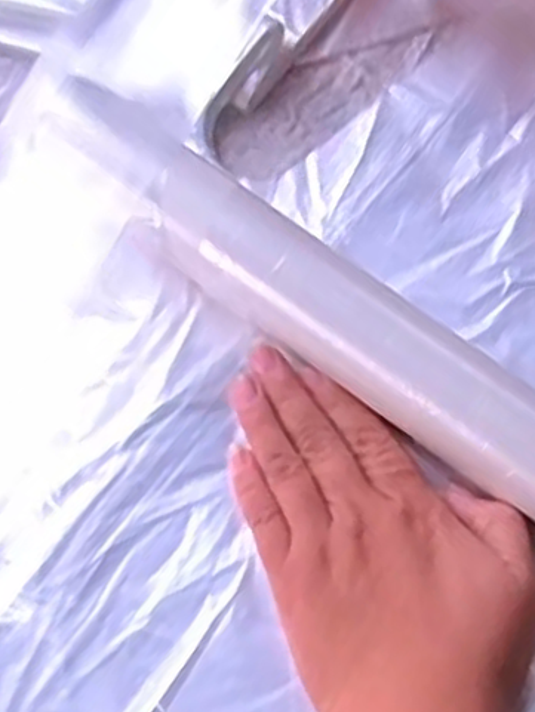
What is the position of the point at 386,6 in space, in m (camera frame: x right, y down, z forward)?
(0.052, -0.149, 0.426)

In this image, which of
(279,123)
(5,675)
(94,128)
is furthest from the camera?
(279,123)

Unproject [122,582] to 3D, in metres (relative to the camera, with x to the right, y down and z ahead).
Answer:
(-0.053, 0.083, 0.338)

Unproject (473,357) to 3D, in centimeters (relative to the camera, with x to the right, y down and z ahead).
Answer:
(7.4, 0.1, 33.6)

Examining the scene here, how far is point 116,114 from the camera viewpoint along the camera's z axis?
0.372 meters

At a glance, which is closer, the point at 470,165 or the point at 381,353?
the point at 381,353

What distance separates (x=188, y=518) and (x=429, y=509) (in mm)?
90

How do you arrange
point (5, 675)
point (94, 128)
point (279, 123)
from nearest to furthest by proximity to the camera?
point (5, 675) → point (94, 128) → point (279, 123)

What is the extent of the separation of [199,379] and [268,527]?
67mm

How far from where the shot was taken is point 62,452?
349mm

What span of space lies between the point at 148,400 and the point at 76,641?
9.3cm

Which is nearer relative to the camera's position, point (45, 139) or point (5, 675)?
point (5, 675)

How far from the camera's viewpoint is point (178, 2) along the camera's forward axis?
411mm

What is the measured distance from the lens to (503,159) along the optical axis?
0.394 meters

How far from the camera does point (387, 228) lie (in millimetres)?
384

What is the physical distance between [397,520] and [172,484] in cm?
8.7

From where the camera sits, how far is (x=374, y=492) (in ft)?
1.083

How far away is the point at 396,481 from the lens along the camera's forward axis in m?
0.331

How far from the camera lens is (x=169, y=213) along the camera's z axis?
1.177 feet

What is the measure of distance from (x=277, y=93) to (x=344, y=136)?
38 mm

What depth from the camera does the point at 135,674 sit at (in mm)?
326

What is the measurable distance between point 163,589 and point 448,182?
0.198 metres
